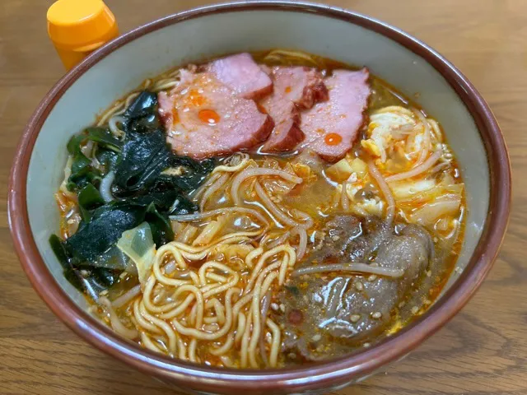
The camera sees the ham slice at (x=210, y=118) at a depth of 0.299 metres.
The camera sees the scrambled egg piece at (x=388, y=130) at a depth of 0.288 metres.
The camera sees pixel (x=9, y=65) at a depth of 0.351 metres.
